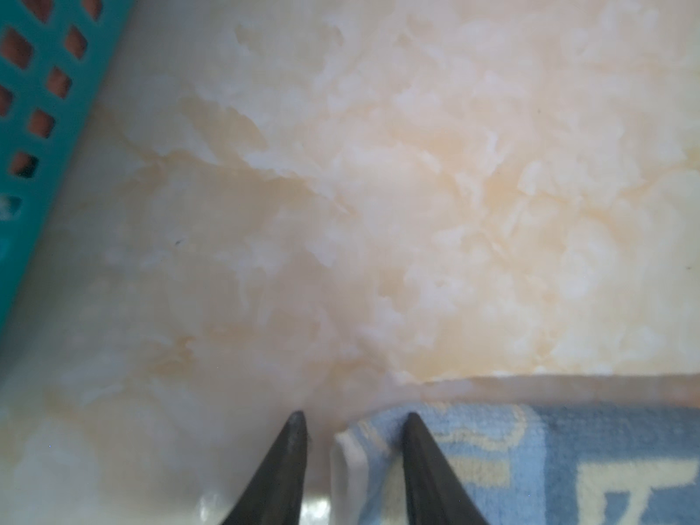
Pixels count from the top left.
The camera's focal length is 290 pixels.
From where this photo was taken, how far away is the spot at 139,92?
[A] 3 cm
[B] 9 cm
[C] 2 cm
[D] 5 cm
[B] 9 cm
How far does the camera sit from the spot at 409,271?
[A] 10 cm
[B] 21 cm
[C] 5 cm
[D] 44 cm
[A] 10 cm
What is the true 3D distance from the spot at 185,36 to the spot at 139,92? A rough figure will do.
2 cm
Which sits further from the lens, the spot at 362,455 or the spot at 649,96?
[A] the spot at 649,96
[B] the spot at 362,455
[A] the spot at 649,96
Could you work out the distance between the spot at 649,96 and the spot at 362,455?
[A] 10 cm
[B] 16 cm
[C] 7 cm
[B] 16 cm
